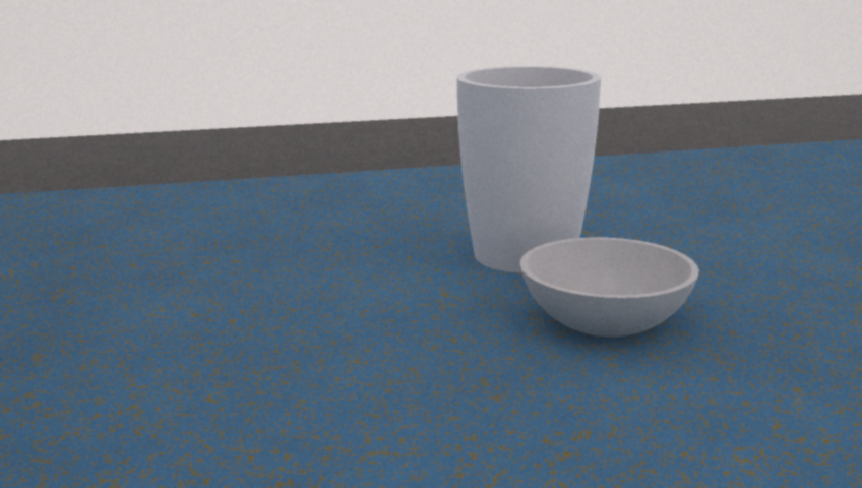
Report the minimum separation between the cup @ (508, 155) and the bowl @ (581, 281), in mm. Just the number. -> 26
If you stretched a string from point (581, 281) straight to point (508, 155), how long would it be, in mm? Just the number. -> 74
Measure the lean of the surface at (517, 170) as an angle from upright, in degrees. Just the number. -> 5
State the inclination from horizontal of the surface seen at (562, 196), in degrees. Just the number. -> 83
